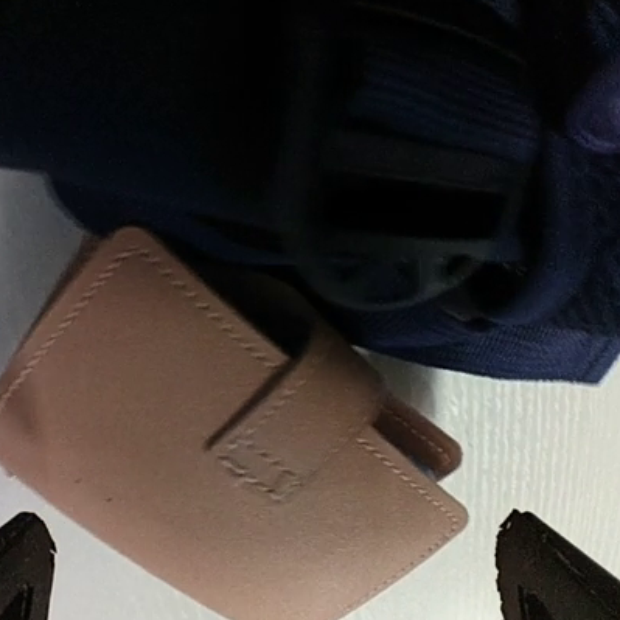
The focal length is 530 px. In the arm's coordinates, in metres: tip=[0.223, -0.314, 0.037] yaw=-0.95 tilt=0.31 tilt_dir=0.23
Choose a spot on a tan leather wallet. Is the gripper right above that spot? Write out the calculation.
Tan leather wallet: pixel (216, 451)
Going straight down, the gripper lands at: (273, 503)
Error right in the picture ≈ -0.012 m
Error up in the picture ≈ 0.013 m
Picture right, in the arm's axes = (cos(yaw), sin(yaw)) = (cos(-0.95), sin(-0.95)) = (0.582, -0.813)
Picture up, in the arm's axes = (-sin(yaw), cos(yaw)) = (0.813, 0.582)
Move = error right · picture right + error up · picture up = -0.012 · (0.582, -0.813) + 0.013 · (0.813, 0.582) = (0.004, 0.017) m
Target = tip + move = (0.223, -0.314) + (0.004, 0.017) = (0.227, -0.297) m
Length of the move = √(0.004² + 0.017²) = 0.017 m
Lined up (within 0.02 m)? 0.017 < 0.02, so yes
